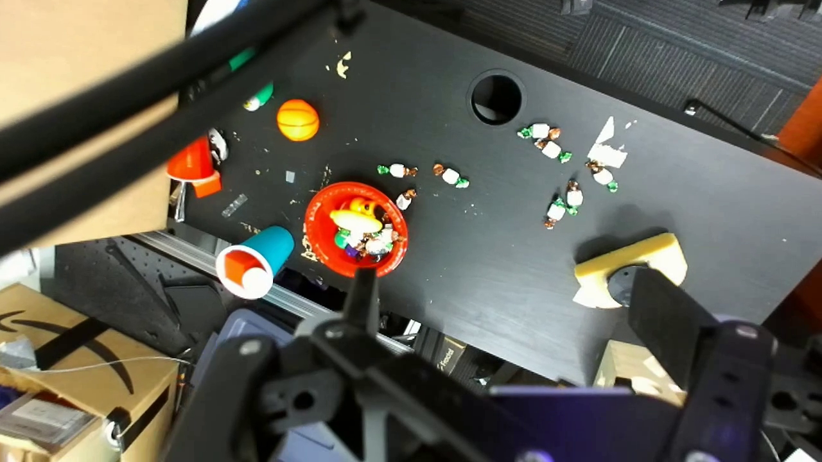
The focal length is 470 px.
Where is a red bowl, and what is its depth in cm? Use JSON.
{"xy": [321, 247], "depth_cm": 79.4}
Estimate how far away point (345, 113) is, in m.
0.745
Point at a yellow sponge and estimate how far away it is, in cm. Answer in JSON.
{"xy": [626, 258], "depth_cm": 71.3}
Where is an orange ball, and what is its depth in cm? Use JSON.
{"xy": [298, 120], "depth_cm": 72.2}
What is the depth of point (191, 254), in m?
0.852
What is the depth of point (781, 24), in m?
1.244
